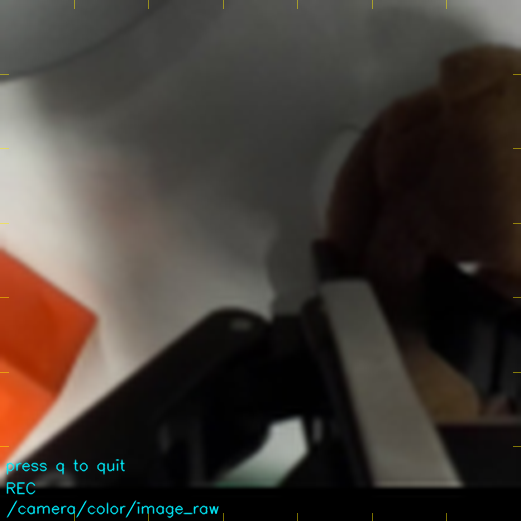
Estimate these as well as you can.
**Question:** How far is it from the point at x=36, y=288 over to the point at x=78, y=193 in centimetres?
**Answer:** ~3.3 cm.

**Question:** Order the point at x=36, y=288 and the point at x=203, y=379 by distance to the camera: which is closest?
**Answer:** The point at x=203, y=379.

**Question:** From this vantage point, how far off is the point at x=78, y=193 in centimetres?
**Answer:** ~18.9 cm.

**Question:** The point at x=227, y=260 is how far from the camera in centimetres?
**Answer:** ~19.9 cm.

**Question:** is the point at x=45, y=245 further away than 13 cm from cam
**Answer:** Yes.

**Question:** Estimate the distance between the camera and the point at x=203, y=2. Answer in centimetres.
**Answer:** ~17.3 cm.

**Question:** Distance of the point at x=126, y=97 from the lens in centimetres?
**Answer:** ~18.1 cm.

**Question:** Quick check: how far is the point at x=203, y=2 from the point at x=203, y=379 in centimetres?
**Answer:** ~12.5 cm.

